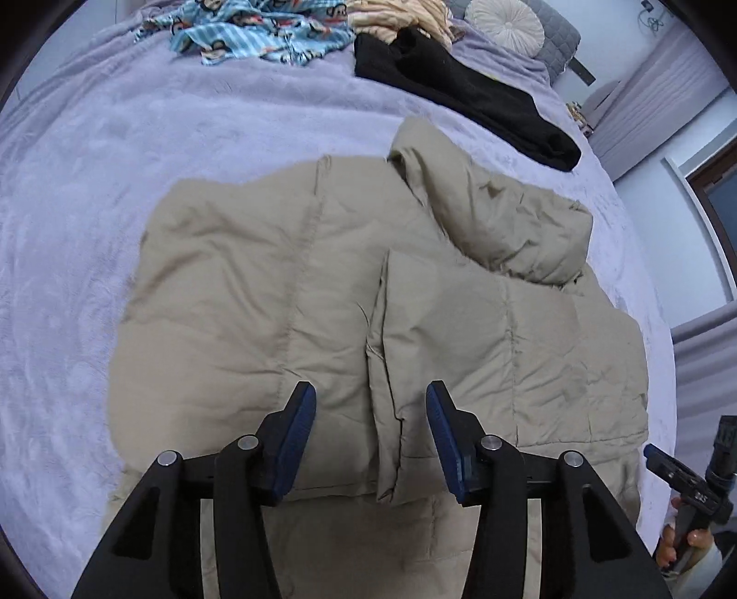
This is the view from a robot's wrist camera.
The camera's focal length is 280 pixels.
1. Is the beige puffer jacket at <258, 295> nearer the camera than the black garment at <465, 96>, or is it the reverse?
That's the beige puffer jacket.
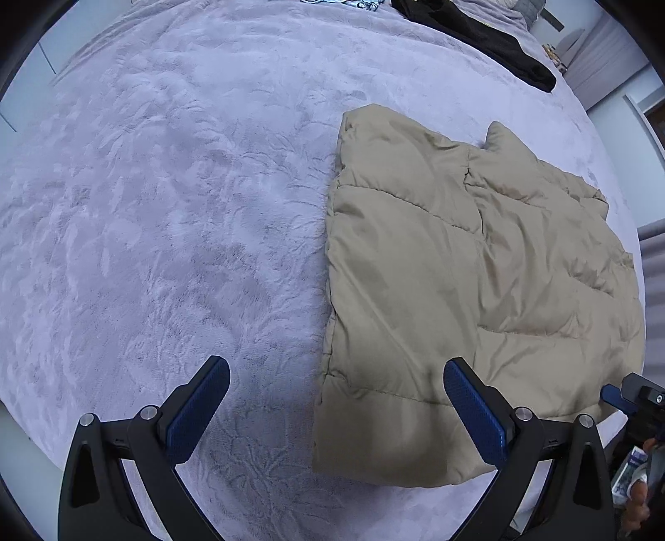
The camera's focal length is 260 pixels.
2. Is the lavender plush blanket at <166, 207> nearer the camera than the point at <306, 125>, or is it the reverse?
That's the lavender plush blanket at <166, 207>.
